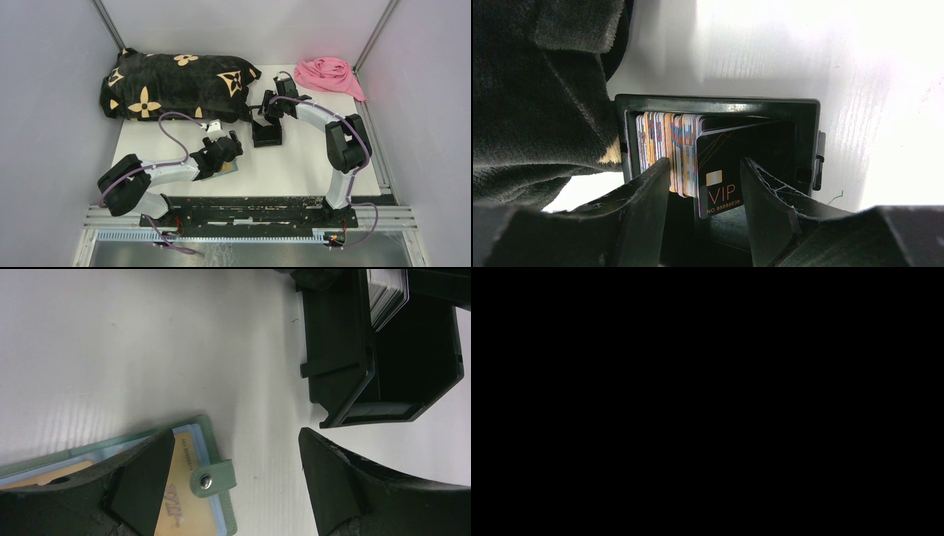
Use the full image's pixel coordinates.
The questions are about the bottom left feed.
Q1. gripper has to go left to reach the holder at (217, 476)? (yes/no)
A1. yes

